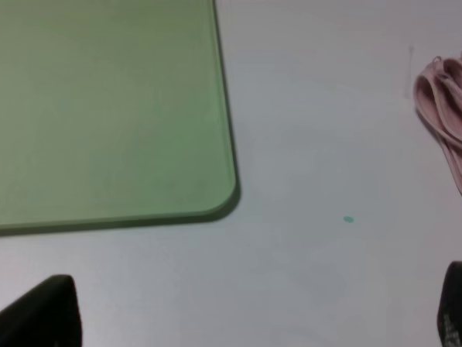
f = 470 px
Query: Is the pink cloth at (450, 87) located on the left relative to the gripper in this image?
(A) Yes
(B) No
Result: (B) No
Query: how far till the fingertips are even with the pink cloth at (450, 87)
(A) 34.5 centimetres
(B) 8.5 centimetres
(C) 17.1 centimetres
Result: (A) 34.5 centimetres
